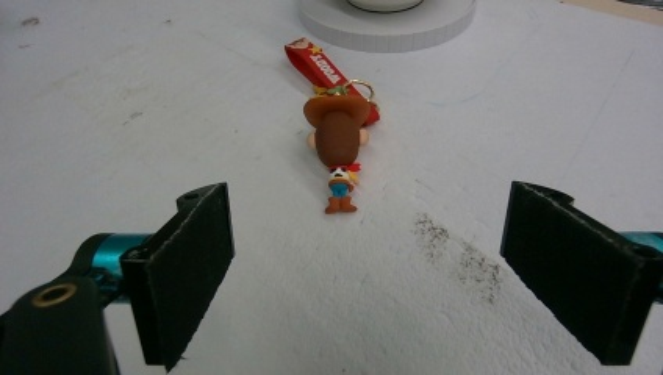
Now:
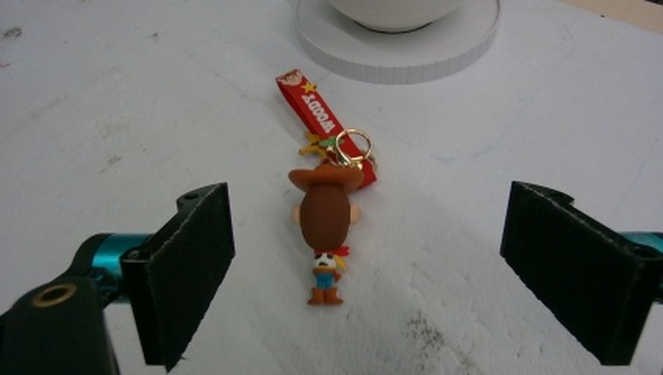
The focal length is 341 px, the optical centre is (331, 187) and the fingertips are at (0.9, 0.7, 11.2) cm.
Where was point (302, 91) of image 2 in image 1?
[310, 52]
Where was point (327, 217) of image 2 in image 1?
[340, 139]
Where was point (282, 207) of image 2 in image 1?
[295, 143]
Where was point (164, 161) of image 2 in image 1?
[184, 114]
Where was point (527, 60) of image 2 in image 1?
[502, 33]
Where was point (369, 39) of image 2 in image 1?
[365, 17]
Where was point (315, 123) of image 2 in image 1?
[323, 77]
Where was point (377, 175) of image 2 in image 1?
[380, 116]
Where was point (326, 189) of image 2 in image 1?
[338, 116]
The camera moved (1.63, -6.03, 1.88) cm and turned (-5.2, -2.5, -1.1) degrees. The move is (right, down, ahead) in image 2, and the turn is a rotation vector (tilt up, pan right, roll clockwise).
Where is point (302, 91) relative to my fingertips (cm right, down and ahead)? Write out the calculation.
Same point in image 1: (310, 52)
Lens distortion: small
Without the rotation = (310, 52) rotated by (5.2, 2.5, 1.1) degrees = (327, 15)
Parallax in y = 15 - 91 = -76 px
Pixels from centre = 15 - 187 = -172 px
Depth = (focal length · move down - pixels from centre · move ahead) / parallax = (341 · (-6.03) - (-172) · 1.88) / (-76) = (-2056.23 - (-323.36)) / (-76) = -1732.87 / (-76) = 22.8 cm
Right of the camera = (x - centre x) · depth / focal length = (302 - 331) · 22.8 / 341 = -1.9 cm
Down from the camera = (y - centre y) · depth / focal length = (91 - 187) · 22.8 / 341 = -6.4 cm
From the fingertips = (right, down, depth) - fingertips = (-1.9, -6.4, 22.8) - (0.9, 0.7, 11.2) = (-2.8, -7.1, 11.6) cm
Between the fingers? no
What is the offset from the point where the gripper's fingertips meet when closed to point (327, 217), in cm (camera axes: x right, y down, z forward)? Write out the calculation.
Same point in image 1: (340, 139)
Lens distortion: small
Without the rotation = (340, 139) rotated by (5.2, 2.5, 1.1) degrees = (356, 107)
Parallax in y = 107 - 217 = -110 px
Pixels from centre = 107 - 187 = -80 px
Depth = (focal length · move down - pixels from centre · move ahead) / parallax = (341 · (-6.03) - (-80) · 1.88) / (-110) = (-2056.23 - (-150.4)) / (-110) = -1905.83 / (-110) = 17.3 cm
Right of the camera = (x - centre x) · depth / focal length = (327 - 331) · 17.3 / 341 = -0.2 cm
Down from the camera = (y - centre y) · depth / focal length = (217 - 187) · 17.3 / 341 = 1.5 cm
From the fingertips = (right, down, depth) - fingertips = (-0.2, 1.5, 17.3) - (0.9, 0.7, 11.2) = (-1.1, 0.8, 6.1) cm
Between the fingers? no
